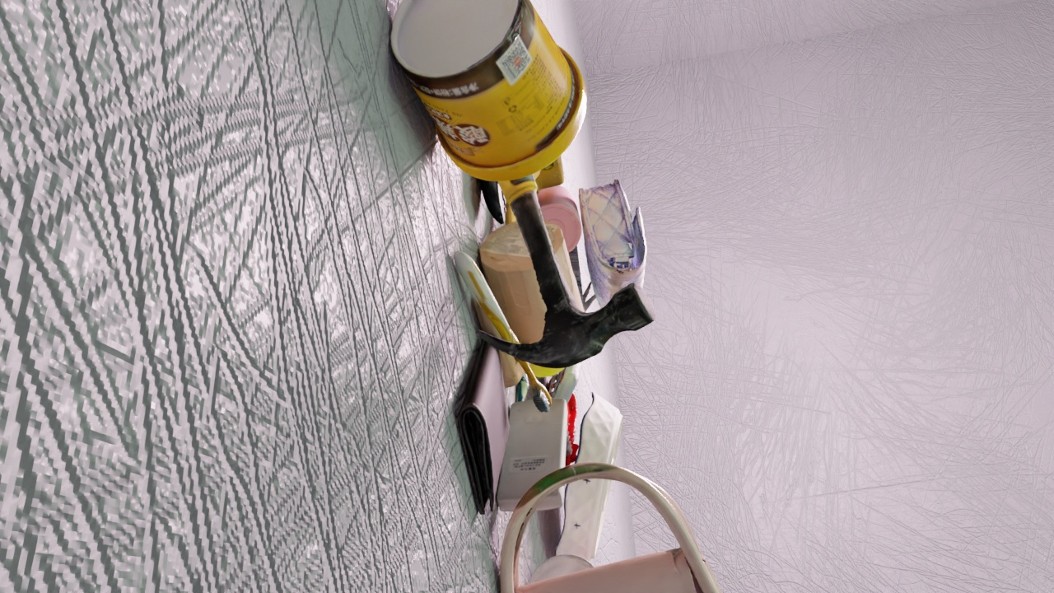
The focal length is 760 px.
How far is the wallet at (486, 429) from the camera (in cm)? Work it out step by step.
Edge pixels: (483, 345), (483, 513)
Actual size: about 13.4 cm
Size in the image = 513 - 345 = 168 px
Distance = focal length * actual size / size in the image = 760 * 13.4 / 168 = 60.6 cm
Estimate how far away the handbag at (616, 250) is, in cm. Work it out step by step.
Edge pixels: (586, 188), (603, 305)
Actual size: about 15.7 cm
Size in the image = sqrt((603 - 586)^2 + (305 - 188)^2) = 118 px
Distance = focal length * actual size / size in the image = 760 * 15.7 / 118 = 101.1 cm
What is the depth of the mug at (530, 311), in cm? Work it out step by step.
Edge pixels: (491, 231), (520, 378)
Actual size: about 13.8 cm
Size in the image = sqrt((520 - 491)^2 + (378 - 231)^2) = 150 px
Distance = focal length * actual size / size in the image = 760 * 13.8 / 150 = 69.9 cm
